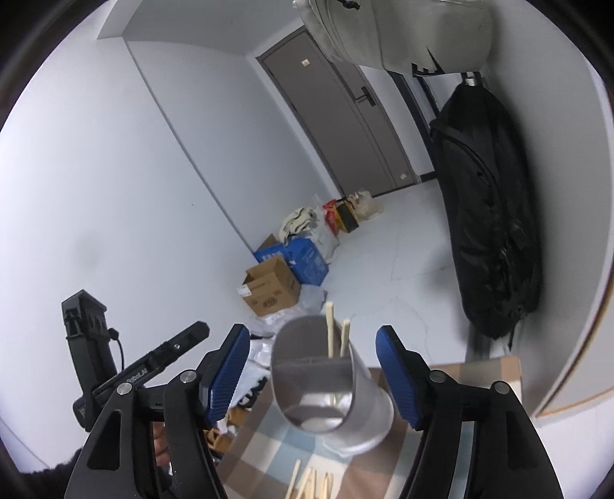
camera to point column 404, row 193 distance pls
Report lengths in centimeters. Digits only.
205.5
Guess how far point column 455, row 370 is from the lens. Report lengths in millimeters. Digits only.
263
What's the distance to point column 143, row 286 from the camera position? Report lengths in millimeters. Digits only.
851
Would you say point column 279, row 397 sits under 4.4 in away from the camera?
no
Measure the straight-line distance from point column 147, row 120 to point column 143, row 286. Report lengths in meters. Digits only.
0.943
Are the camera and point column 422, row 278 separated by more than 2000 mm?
no
